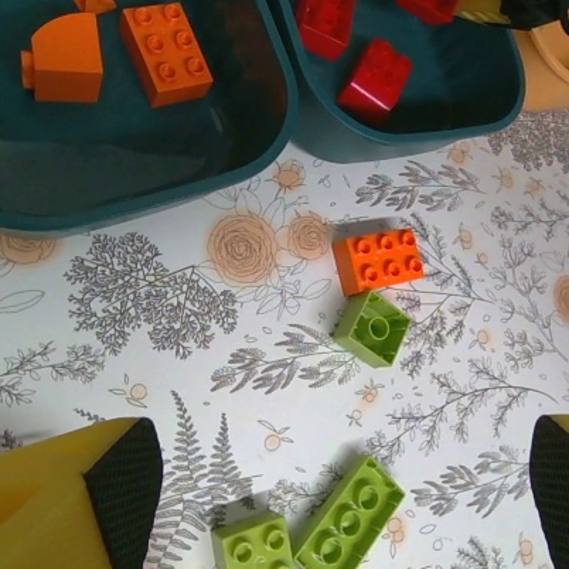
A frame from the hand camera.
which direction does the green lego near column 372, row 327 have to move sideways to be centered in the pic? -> left
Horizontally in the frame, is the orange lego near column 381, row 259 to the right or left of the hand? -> right
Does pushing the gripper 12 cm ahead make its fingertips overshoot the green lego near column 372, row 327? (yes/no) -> no
